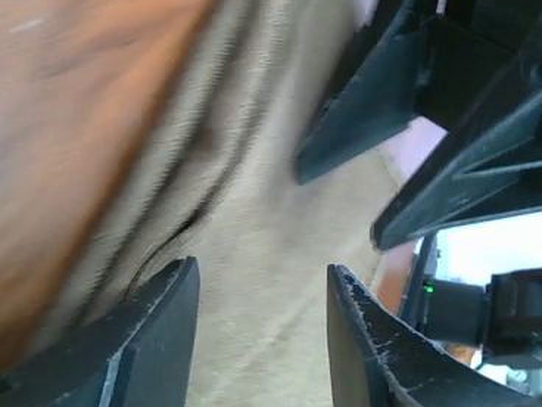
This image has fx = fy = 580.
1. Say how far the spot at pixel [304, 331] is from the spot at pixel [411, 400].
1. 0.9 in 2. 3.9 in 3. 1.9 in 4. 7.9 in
4. 7.9 in
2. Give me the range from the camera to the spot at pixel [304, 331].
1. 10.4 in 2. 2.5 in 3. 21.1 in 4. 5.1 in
1. 10.4 in
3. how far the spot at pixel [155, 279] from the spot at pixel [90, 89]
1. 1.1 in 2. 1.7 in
2. 1.7 in
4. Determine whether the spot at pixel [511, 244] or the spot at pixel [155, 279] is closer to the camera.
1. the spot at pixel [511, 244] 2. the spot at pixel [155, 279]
2. the spot at pixel [155, 279]
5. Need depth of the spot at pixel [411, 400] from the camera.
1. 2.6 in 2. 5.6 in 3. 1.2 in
1. 2.6 in
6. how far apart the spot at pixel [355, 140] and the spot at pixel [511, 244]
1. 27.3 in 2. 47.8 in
1. 27.3 in
